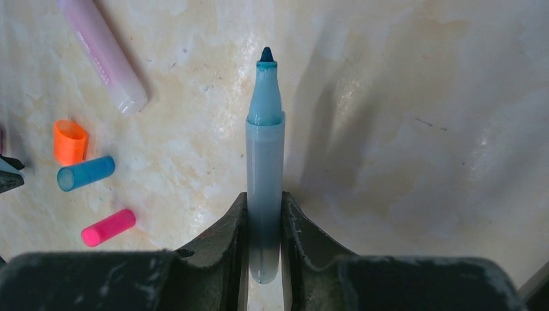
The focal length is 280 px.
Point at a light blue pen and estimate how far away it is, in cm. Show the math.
Location: (265, 122)
Opposite edges: (247, 165), (282, 165)
Size in pixels = 282 - 247 = 35 px
Actual size ~ 1.3 cm
Distance = focal length * actual size / size in pixels = 280 * 1.3 / 35 = 10.4 cm
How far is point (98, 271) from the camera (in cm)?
3.3
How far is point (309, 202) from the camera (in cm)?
14.6
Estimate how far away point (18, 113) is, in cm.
26.1
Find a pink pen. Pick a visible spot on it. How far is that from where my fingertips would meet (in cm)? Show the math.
Where the fingertips would meet: at (267, 196), depth ~ 14.9 cm
Pink pen: at (115, 71), depth ~ 16.7 cm
Ahead = object depth - fingertip depth = 16.7 - 14.9 = 1.8 cm
Right of the fingertips ~ -9.2 cm
Down from the fingertips ~ -7.2 cm
Total distance = sqrt(ahead**2 + right**2 + down**2) = sqrt(1.8**2 + (-9.2)**2 + (-7.2)**2) = 11.8 cm
